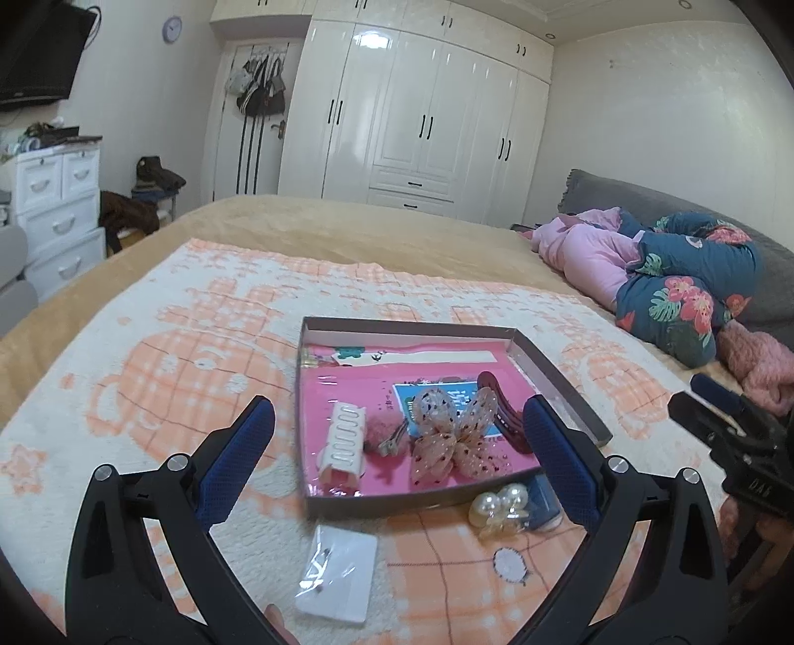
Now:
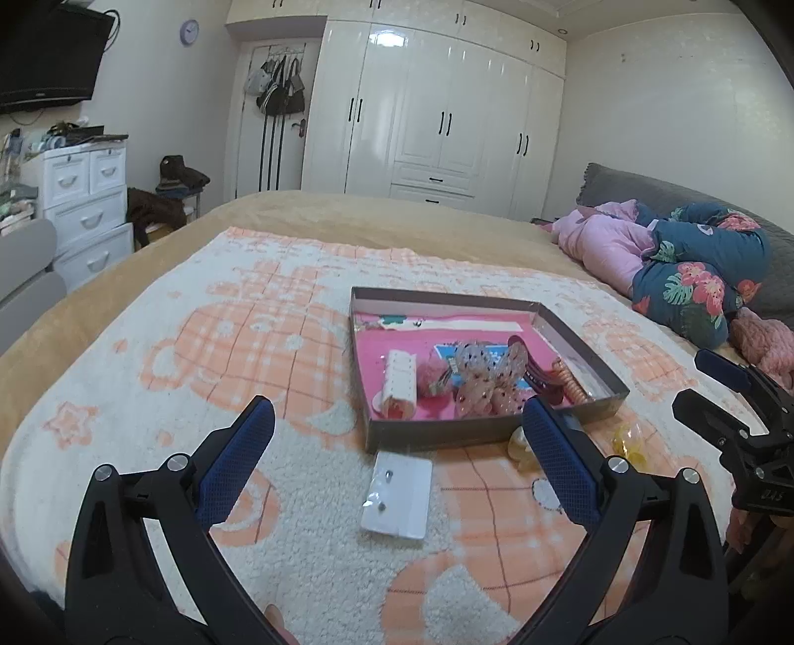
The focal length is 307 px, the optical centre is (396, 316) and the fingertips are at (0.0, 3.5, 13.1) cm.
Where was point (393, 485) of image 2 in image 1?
[331, 565]
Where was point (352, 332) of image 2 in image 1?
[299, 372]
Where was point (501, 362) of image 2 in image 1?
[466, 411]
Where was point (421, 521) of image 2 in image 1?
[362, 604]
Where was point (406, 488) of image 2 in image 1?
[346, 569]
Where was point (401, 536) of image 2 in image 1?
[339, 619]
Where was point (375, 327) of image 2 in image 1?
[328, 363]
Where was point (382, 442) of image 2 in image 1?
[322, 514]
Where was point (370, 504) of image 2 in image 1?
[306, 585]
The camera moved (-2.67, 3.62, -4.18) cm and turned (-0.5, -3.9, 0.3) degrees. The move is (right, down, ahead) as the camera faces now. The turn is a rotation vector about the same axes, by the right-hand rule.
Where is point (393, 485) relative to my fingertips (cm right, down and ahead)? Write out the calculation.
Match in image 1: (331, 565)
Lens distortion: too large to triangulate
Depth ≈ 17.9 cm
Right of the camera ≈ -0.2 cm
Down from the camera ≈ 11.1 cm
Offset = (right, down, depth) - fingertips = (-0.2, 11.1, 17.9) - (0.0, 3.5, 13.1) = (-0.2, 7.6, 4.8) cm
Between the fingers? no
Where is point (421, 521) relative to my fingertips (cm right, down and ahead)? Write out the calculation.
Match in image 1: (362, 604)
Lens distortion: too large to triangulate
Depth ≈ 15.9 cm
Right of the camera ≈ 1.5 cm
Down from the camera ≈ 12.8 cm
Offset = (right, down, depth) - fingertips = (1.5, 12.8, 15.9) - (0.0, 3.5, 13.1) = (1.5, 9.3, 2.8) cm
Between the fingers? no
